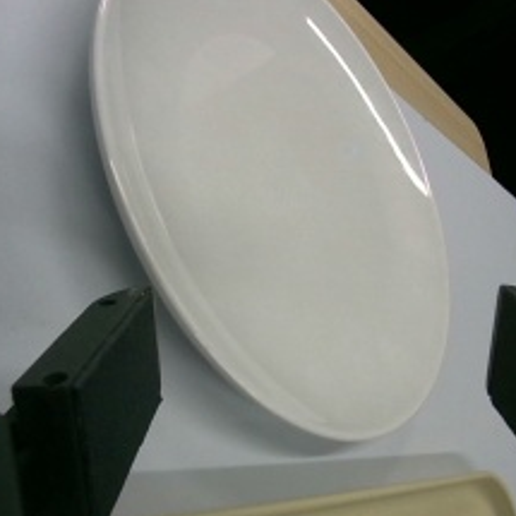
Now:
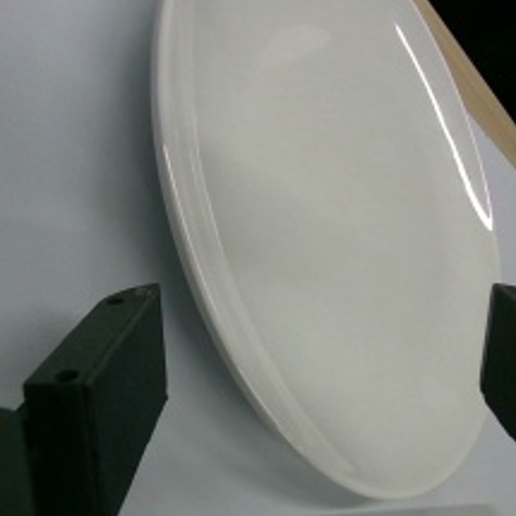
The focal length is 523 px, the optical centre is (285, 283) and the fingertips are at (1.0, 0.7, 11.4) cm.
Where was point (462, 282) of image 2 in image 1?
[407, 250]
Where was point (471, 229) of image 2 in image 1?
[412, 202]
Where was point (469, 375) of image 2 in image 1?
[422, 334]
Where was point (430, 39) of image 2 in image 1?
[348, 31]
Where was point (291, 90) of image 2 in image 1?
[221, 94]
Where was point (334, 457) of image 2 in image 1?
[306, 413]
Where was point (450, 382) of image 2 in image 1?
[404, 343]
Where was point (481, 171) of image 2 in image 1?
[414, 147]
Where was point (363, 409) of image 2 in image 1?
[324, 369]
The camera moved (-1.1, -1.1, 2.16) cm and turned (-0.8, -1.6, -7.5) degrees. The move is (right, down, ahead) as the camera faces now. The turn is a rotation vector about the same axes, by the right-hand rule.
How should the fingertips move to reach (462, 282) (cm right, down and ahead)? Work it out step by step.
In image 1: (407, 250)
Lens distortion: small
With the camera's turn undone = (407, 250) rotated by (0.8, 1.6, 7.5) degrees = (426, 260)
Parallax in x = 426 − 462 = -36 px
Pixels from centre = 426 − 285 = 141 px
Depth = (focal length × move right − pixels from centre × move ahead) / parallax = (523 × (-1.1) − 141 × 2.16) / (-36) = (-575.3 − 304.56) / (-36) = -879.86 / (-36) = 24.4 cm
Right of the camera = (x − centre x) × depth / focal length = (462 − 285) × 24.4 / 523 = 8.3 cm
Down from the camera = (y − centre y) × depth / focal length = (282 − 283) × 24.4 / 523 = 0.0 cm
From the fingertips = (right, down, depth) − fingertips = (8.3, 0.0, 24.4) − (1.0, 0.7, 11.4) = (7.3, -0.7, 13.0) cm
Would closing now pinch that exact spot? no
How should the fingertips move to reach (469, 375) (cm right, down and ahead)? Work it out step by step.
In image 1: (422, 334)
Lens distortion: small
With the camera's turn undone = (422, 334) rotated by (0.8, 1.6, 7.5) degrees = (430, 346)
Parallax in x = 430 − 469 = -39 px
Pixels from centre = 430 − 285 = 145 px
Depth = (focal length × move right − pixels from centre × move ahead) / parallax = (523 × (-1.1) − 145 × 2.16) / (-39) = (-575.3 − 313.2) / (-39) = -888.5 / (-39) = 22.8 cm
Right of the camera = (x − centre x) × depth / focal length = (469 − 285) × 22.8 / 523 = 8.0 cm
Down from the camera = (y − centre y) × depth / focal length = (375 − 283) × 22.8 / 523 = 4.0 cm
From the fingertips = (right, down, depth) − fingertips = (8.0, 4.0, 22.8) − (1.0, 0.7, 11.4) = (7.0, 3.3, 11.4) cm
Would closing now pinch that exact spot? no
